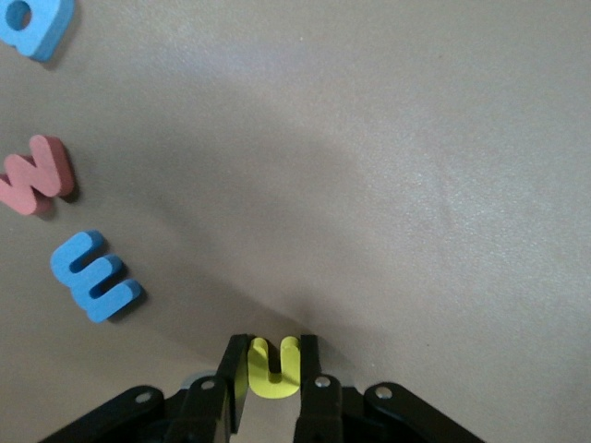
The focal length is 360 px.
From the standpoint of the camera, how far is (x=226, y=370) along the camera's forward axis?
0.129 m

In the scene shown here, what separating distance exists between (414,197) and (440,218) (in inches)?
0.54

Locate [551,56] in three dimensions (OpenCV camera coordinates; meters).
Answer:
(0.099, -0.065, 0.137)

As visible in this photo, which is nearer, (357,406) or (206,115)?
(357,406)

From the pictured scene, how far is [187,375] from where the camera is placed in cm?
16.3

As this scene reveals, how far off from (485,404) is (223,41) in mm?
191

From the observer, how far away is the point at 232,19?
0.141 meters

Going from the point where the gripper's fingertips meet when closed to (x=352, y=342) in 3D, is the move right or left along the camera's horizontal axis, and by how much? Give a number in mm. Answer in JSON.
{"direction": "right", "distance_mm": 35}

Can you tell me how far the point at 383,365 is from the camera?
15.8 centimetres

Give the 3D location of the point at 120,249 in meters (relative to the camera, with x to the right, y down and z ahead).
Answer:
(-0.078, 0.012, 0.156)

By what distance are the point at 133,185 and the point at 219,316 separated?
6.8 centimetres

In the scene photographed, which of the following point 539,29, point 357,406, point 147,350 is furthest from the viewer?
point 147,350

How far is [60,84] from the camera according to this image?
0.148 metres

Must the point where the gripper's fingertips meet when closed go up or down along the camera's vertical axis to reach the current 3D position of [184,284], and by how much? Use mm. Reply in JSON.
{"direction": "up", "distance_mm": 33}

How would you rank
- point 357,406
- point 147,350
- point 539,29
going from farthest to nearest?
point 147,350 > point 539,29 > point 357,406

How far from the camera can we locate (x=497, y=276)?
5.89 inches

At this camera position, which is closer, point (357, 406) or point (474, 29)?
point (357, 406)

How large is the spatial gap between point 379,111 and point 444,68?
3.0cm

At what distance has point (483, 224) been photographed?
0.482ft

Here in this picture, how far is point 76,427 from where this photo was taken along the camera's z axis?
0.314ft

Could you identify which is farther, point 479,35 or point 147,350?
point 147,350

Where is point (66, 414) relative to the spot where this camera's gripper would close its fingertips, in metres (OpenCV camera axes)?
(-0.099, 0.032, 0.005)

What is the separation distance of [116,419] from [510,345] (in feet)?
0.500

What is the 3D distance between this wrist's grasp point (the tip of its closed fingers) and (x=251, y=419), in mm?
33

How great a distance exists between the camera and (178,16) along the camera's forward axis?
14.2 centimetres

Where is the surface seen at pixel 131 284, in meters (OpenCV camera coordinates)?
(-0.072, 0.027, 0.154)
